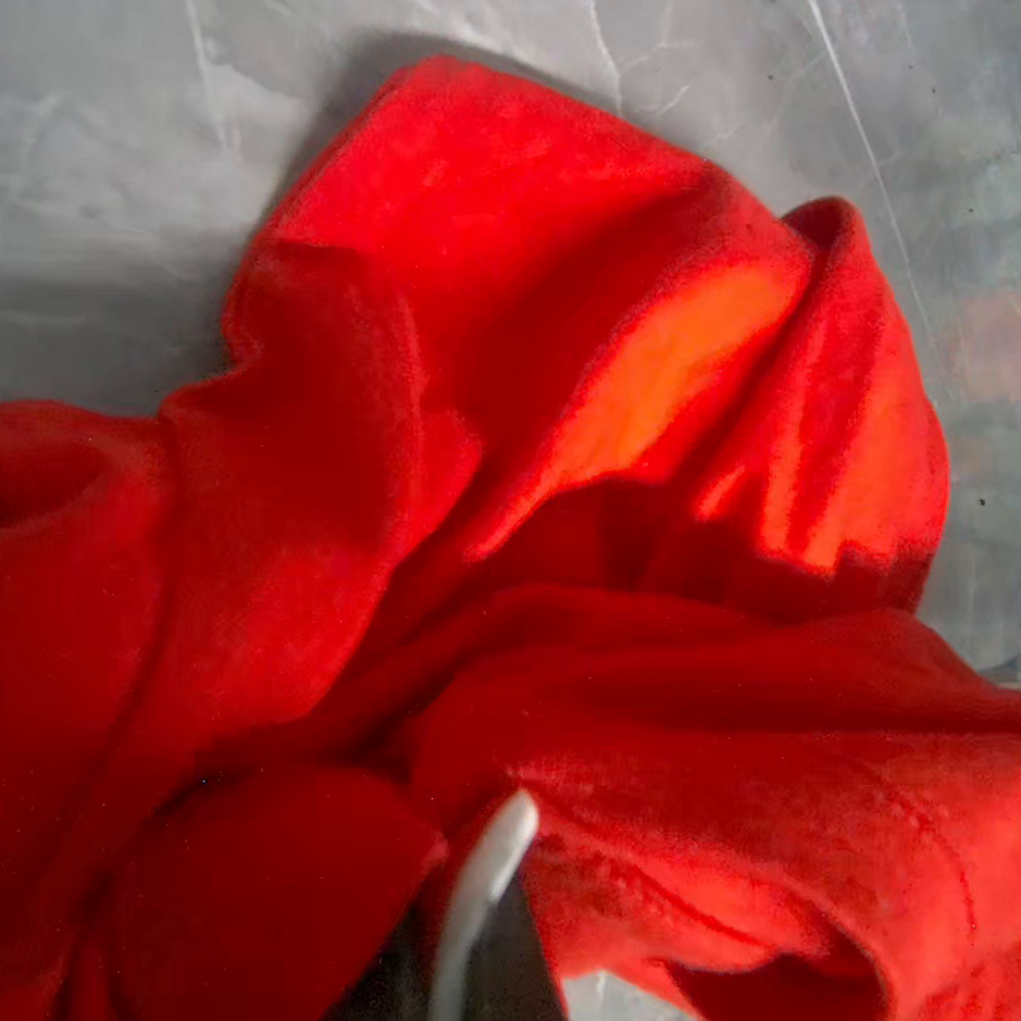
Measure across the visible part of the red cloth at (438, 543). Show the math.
True size ≈ 11.3 cm
Edge pixels: (438, 60), (438, 879)
Size in the image = 879 − 60 = 819 px
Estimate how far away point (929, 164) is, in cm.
31.7
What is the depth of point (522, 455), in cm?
11.6
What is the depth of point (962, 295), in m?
0.350
